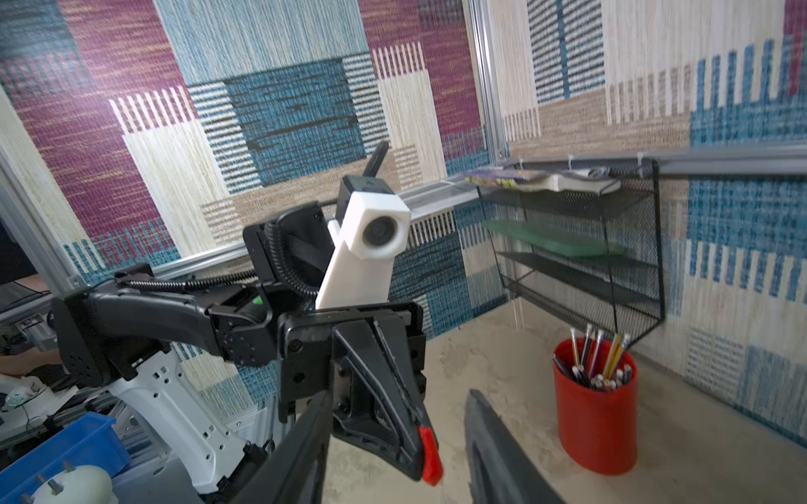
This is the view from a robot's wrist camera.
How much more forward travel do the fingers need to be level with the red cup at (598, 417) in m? 0.194 m.
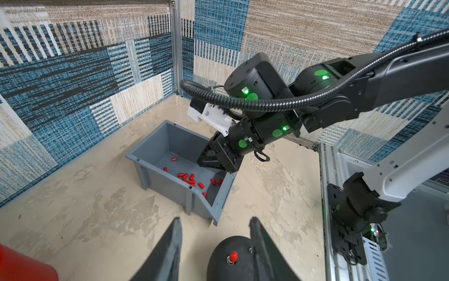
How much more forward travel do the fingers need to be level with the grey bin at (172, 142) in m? 0.379 m.
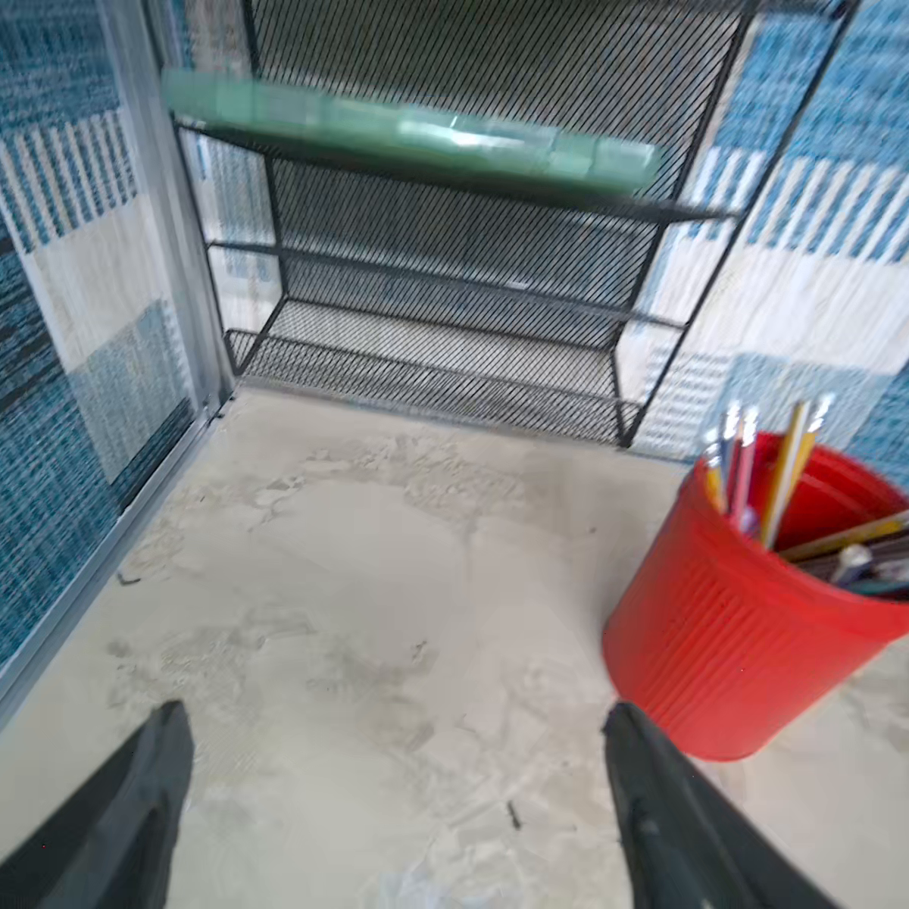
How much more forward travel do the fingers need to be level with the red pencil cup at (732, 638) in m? 0.114 m.
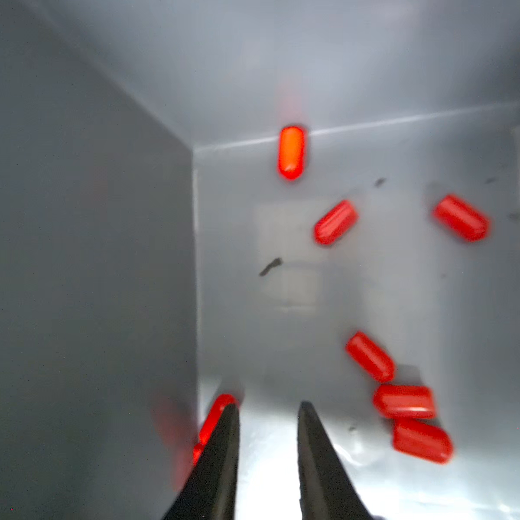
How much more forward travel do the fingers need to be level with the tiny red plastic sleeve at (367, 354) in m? 0.022 m.
